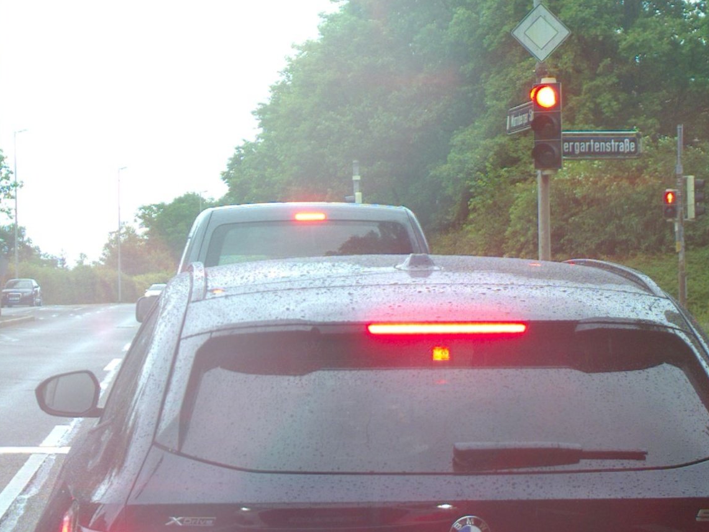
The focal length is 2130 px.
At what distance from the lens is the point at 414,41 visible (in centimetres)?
6667

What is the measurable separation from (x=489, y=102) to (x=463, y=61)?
178 inches

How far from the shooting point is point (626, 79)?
58.0 m

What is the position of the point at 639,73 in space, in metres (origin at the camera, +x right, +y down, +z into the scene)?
(7.74, -5.20, 58.29)

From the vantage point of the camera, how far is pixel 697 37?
57174 millimetres

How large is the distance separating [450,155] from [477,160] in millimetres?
7264

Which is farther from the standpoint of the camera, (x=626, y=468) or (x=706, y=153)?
(x=706, y=153)

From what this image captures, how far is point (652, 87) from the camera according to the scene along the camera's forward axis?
6176 centimetres

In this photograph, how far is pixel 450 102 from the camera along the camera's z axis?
215 ft

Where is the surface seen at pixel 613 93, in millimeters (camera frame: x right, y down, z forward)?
(6980, -4625, 57830)

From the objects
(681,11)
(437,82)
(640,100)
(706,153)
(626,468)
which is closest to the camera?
(626,468)

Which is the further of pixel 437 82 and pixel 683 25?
pixel 437 82

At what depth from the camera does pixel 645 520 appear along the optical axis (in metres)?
4.16

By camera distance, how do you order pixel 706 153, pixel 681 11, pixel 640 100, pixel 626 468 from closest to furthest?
1. pixel 626 468
2. pixel 706 153
3. pixel 640 100
4. pixel 681 11

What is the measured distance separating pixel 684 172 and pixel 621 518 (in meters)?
46.6

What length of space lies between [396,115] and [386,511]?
6138cm

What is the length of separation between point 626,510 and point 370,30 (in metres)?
67.1

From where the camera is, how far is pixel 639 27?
227 ft

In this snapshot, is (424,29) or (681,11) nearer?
(681,11)

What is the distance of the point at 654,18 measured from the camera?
62254 millimetres

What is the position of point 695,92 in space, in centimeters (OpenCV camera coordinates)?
(928, -469, 5842)

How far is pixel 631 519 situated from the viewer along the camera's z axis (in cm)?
410

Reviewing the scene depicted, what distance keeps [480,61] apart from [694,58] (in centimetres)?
698
